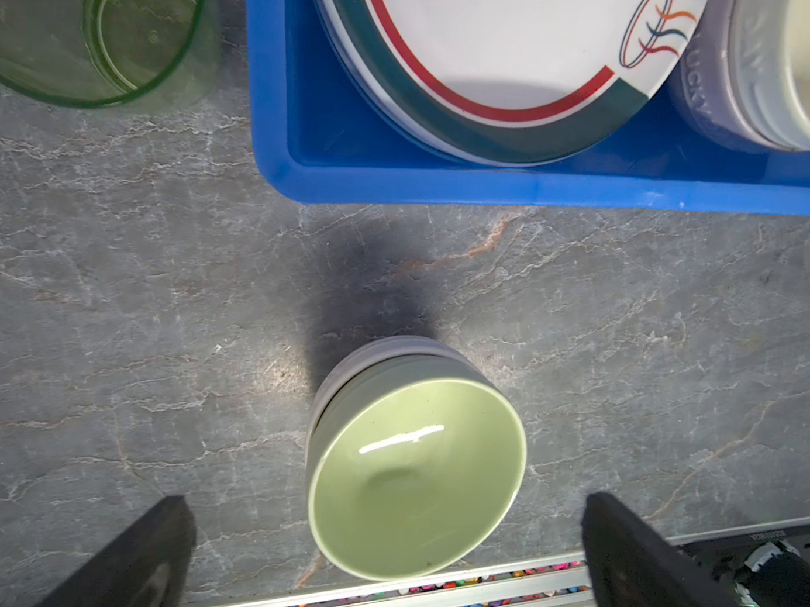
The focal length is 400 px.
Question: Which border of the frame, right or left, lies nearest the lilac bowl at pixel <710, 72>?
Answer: Right

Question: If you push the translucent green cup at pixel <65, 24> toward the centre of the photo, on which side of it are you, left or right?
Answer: Left

